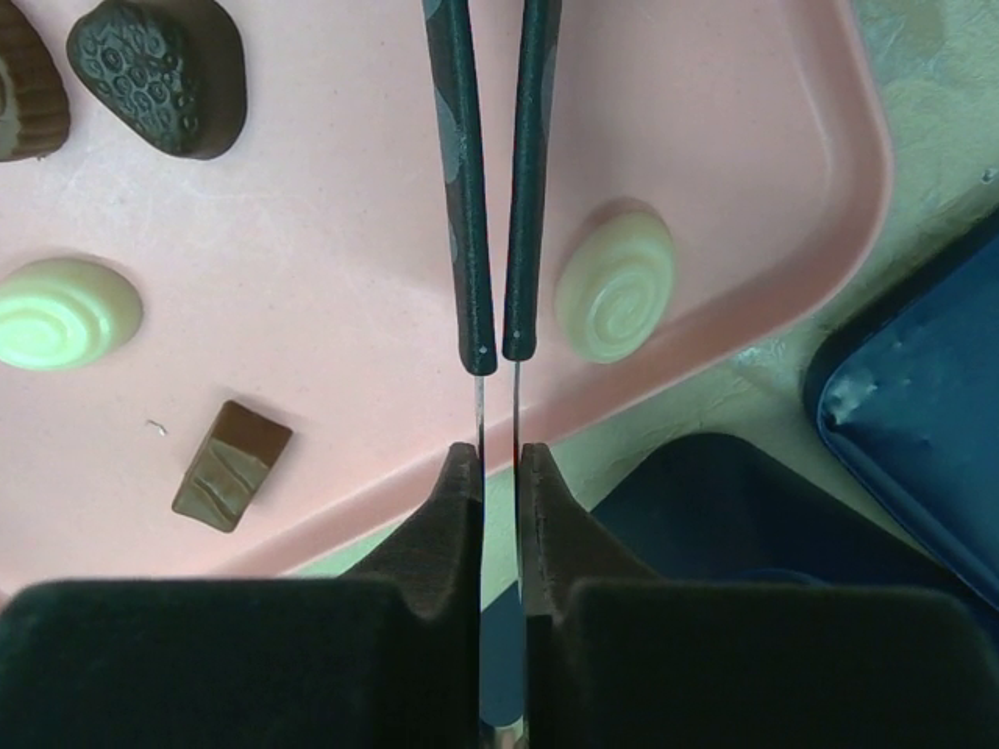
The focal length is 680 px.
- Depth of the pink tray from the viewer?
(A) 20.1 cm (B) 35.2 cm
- (A)
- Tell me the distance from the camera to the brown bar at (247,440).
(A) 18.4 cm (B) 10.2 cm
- (A)
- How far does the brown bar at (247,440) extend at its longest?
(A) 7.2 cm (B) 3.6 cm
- (B)
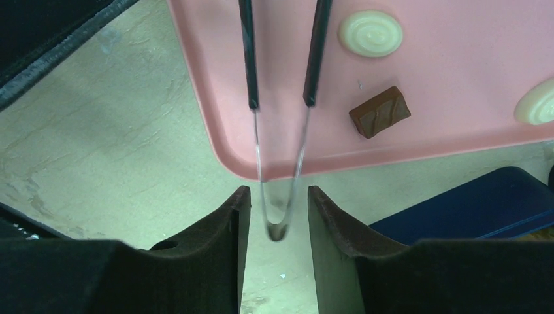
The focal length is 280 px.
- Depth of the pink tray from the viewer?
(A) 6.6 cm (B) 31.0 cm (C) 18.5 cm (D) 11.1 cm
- (C)
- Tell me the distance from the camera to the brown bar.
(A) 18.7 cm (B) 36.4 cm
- (A)
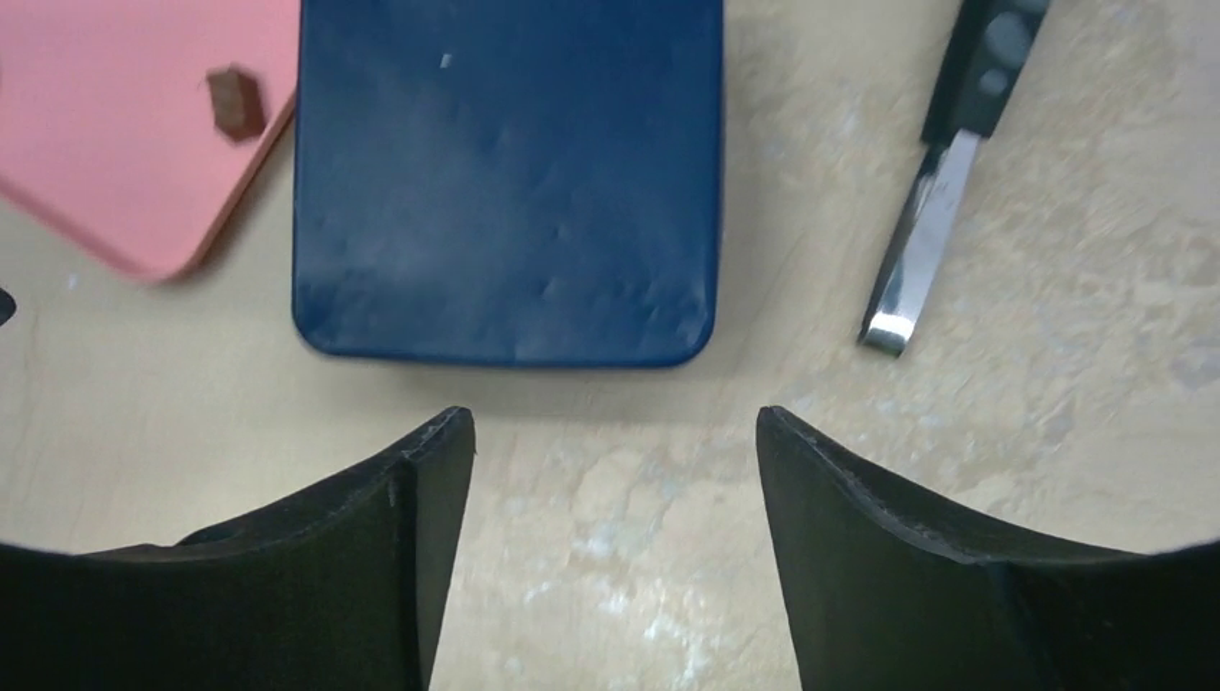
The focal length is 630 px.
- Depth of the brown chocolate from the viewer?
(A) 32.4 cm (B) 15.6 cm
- (A)
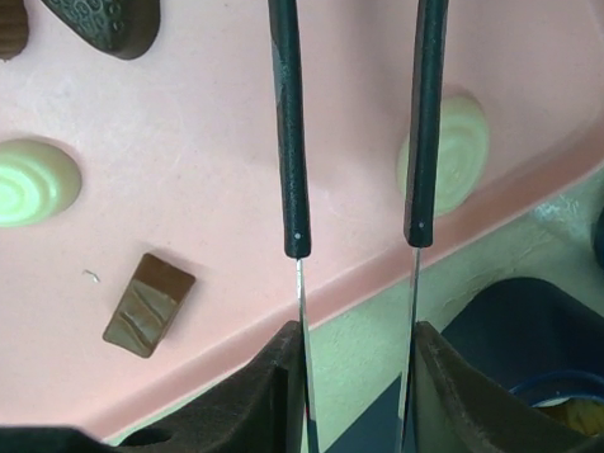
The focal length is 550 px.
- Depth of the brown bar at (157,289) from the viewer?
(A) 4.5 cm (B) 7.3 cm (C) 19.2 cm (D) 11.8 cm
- (C)
